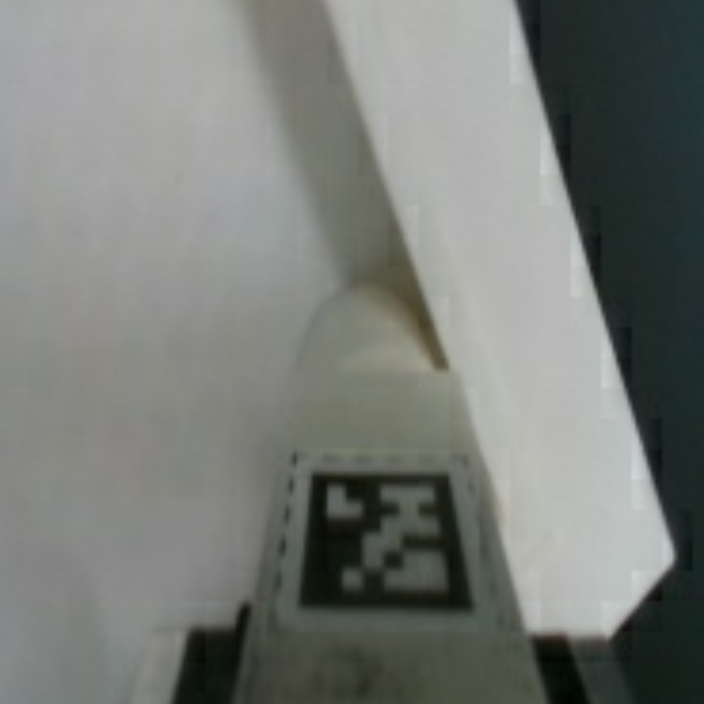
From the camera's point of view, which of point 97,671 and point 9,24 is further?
point 97,671

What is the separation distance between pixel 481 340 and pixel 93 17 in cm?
8.7

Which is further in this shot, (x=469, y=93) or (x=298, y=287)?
(x=298, y=287)

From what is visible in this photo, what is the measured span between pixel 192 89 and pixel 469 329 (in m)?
0.065

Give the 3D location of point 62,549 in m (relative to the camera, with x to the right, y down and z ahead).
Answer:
(-0.070, 0.027, 0.144)

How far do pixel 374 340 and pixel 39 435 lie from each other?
3.15 inches

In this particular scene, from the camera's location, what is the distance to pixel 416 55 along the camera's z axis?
10.5cm

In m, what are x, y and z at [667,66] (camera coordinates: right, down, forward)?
(0.070, -0.036, 0.137)

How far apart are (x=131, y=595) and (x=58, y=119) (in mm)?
66

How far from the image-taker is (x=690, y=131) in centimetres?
14.0

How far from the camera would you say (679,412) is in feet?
0.498

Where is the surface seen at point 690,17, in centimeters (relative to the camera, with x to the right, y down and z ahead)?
(7.5, -4.2, 13.5)

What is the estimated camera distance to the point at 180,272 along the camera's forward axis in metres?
0.134

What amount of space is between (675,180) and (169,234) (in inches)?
4.55

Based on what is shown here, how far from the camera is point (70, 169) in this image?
128mm

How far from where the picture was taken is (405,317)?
0.130 metres

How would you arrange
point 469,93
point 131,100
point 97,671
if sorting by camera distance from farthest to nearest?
point 97,671
point 131,100
point 469,93

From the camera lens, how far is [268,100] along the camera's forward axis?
0.422 ft

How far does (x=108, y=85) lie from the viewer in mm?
125

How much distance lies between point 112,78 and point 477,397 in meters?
0.084

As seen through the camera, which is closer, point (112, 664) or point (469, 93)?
point (469, 93)

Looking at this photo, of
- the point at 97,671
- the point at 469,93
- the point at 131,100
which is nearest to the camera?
the point at 469,93

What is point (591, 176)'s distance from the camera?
14.0 centimetres
